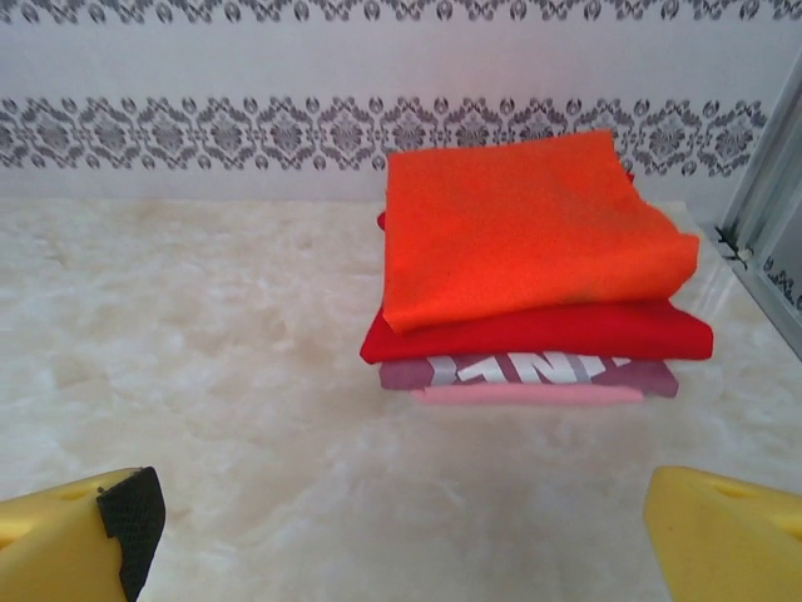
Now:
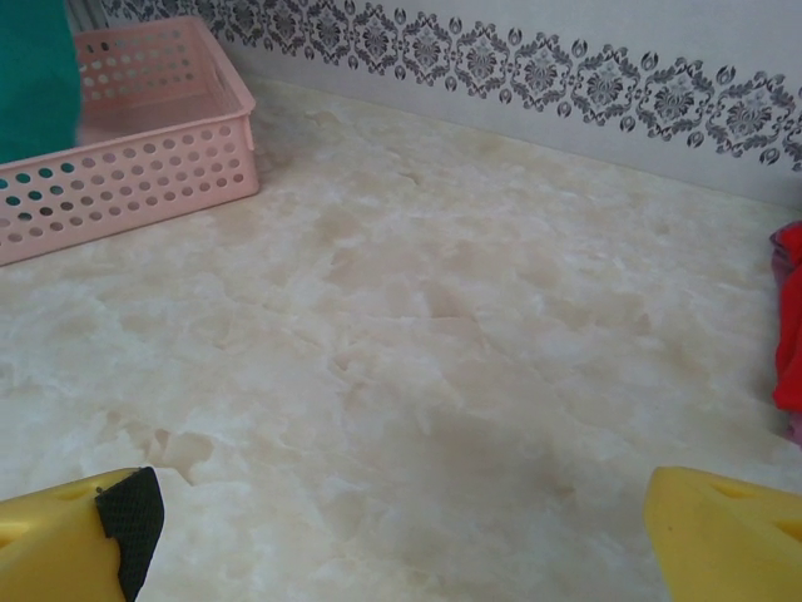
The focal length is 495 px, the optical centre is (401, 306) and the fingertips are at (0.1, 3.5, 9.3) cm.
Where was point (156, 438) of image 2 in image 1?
out of view
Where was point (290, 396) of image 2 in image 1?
out of view
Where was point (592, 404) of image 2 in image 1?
[219, 419]
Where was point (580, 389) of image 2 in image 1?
[210, 409]
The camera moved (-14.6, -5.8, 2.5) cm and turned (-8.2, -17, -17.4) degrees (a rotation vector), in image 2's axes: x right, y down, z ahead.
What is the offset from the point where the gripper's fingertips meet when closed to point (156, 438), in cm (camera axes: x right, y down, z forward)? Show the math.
Match in image 1: out of view, so can't triangulate
Depth by eye ≈ 29.2 cm
Right of the camera ≈ -14.6 cm
Down from the camera ≈ 7.9 cm
From the fingertips = (right, down, depth) - fingertips = (-14.6, 7.9, 29.2) - (0.1, 3.5, 9.3) = (-14.7, 4.4, 19.9) cm
Between the fingers? no
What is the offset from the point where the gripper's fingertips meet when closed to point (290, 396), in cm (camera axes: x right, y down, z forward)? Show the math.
Match in image 1: out of view, so can't triangulate
Depth by eye ≈ 31.0 cm
Right of the camera = (x - centre x) · depth / focal length = (290 - 401) · 31.0 / 495 = -7.0 cm
Down from the camera = (y - centre y) · depth / focal length = (396 - 306) · 31.0 / 495 = 5.6 cm
From the fingertips = (right, down, depth) - fingertips = (-7.0, 5.6, 31.0) - (0.1, 3.5, 9.3) = (-7.1, 2.1, 21.7) cm
Between the fingers? no
